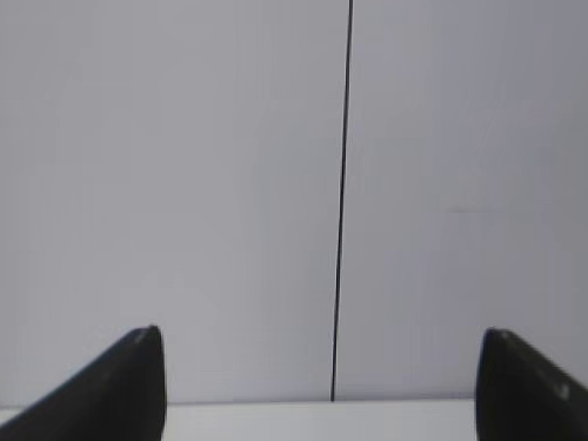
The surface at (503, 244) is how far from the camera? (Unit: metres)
0.613 metres.
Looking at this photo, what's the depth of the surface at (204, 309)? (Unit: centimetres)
62.1 centimetres.
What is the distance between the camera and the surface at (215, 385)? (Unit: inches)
25.7 inches.
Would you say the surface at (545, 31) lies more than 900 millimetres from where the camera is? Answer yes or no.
No.
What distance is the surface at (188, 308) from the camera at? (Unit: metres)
0.620 metres.
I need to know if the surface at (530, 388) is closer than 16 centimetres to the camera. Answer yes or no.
Yes.
